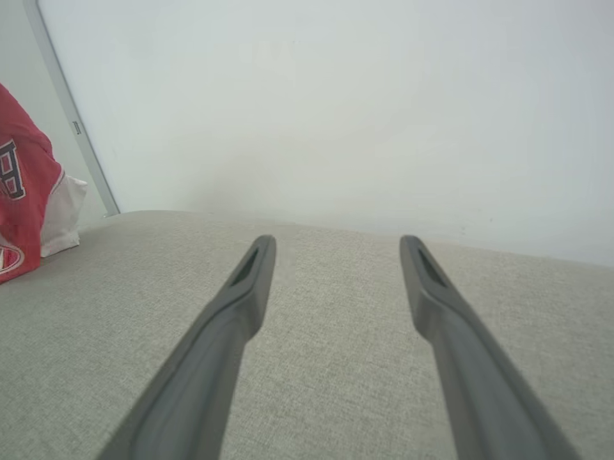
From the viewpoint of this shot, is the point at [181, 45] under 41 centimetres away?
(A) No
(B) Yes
(A) No
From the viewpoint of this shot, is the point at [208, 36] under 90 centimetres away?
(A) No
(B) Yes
(B) Yes
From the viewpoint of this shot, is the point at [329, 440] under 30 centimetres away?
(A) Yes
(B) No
(A) Yes
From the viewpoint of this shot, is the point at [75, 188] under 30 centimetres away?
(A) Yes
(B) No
(B) No
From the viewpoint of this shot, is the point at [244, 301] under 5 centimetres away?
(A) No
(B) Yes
(A) No
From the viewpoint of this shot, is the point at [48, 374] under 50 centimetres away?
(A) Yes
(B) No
(A) Yes
